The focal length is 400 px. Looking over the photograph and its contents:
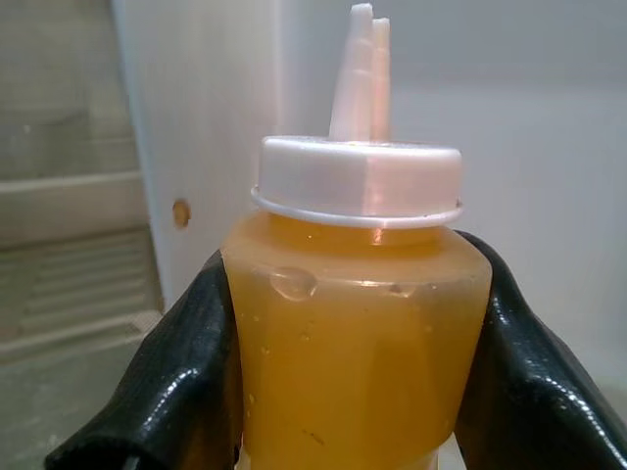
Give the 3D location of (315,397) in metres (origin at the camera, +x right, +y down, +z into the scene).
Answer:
(0.000, 0.025, 0.061)

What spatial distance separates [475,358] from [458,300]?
0.01 m

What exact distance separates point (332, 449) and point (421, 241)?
0.04 metres

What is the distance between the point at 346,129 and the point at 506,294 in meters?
0.04

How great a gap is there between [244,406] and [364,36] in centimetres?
6.5

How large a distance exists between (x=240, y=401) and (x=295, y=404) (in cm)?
1.0

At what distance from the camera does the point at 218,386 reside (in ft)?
0.19

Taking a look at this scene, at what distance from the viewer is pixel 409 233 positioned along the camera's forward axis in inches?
2.47

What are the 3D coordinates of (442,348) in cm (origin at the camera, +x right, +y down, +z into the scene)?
(2.0, 1.8, 6.0)

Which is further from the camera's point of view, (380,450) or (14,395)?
(14,395)

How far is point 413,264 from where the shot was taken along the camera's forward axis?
60 mm

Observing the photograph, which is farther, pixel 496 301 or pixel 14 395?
pixel 14 395

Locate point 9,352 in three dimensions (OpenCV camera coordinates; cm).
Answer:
(-28.2, 11.0, 36.4)

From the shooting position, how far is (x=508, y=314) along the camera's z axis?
0.204ft

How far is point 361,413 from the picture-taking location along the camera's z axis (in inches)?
2.41

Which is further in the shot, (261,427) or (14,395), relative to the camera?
(14,395)

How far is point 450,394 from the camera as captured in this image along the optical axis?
0.07 metres

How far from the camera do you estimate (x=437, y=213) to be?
0.06 meters

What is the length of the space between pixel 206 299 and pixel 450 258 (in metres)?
0.04

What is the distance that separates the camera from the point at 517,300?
0.07m

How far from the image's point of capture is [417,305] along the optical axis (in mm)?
56
